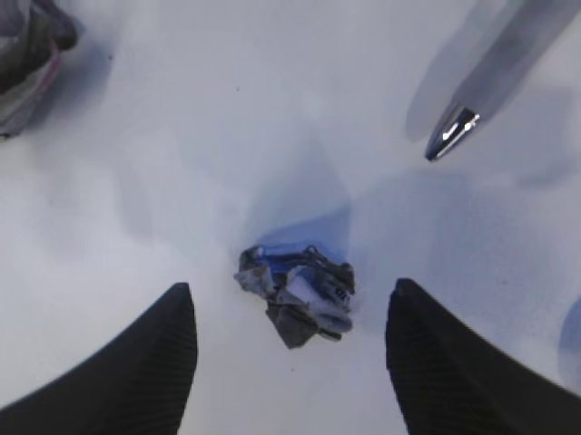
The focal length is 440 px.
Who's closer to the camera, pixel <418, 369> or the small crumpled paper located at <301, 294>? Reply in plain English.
Pixel <418, 369> is closest.
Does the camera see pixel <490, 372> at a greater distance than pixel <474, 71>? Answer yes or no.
no
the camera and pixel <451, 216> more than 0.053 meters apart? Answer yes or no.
yes
